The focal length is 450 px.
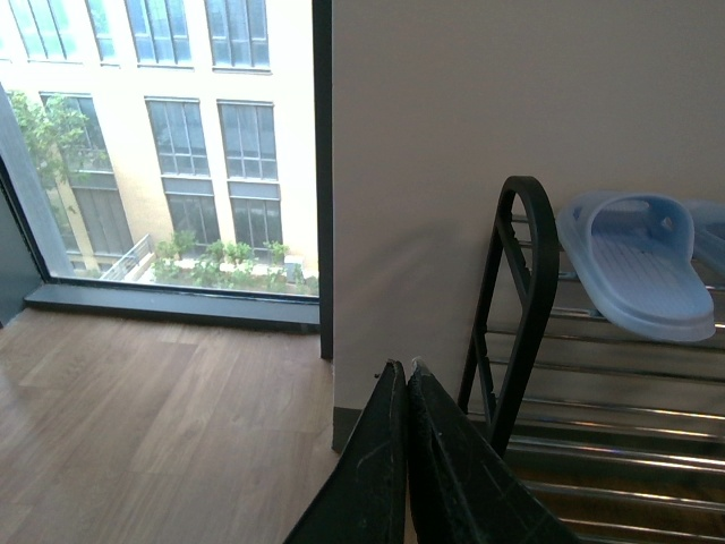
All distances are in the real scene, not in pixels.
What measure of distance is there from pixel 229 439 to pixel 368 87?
0.659 m

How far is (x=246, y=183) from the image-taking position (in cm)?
95.6

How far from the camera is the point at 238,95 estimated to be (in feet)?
2.757

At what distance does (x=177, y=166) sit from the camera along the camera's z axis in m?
0.956

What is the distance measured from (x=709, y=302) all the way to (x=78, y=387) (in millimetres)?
1057

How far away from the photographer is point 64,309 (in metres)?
1.135

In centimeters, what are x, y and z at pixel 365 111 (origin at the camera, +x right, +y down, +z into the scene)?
(0.3, -17.6, 47.8)

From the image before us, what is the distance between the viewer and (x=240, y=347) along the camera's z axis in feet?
3.413

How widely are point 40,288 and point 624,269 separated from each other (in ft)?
4.342

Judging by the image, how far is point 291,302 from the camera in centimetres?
113.7

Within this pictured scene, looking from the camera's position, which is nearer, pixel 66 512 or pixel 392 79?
pixel 392 79

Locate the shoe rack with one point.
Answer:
(523, 307)

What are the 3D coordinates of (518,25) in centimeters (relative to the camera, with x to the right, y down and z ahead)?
(14.7, -23.8, 42.3)

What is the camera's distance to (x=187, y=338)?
1.061m

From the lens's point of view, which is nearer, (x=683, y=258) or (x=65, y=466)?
(x=683, y=258)

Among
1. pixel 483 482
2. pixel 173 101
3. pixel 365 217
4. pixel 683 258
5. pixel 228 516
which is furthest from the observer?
pixel 173 101

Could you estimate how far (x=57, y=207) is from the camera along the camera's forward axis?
1059mm

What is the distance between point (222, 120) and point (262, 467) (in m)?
0.649
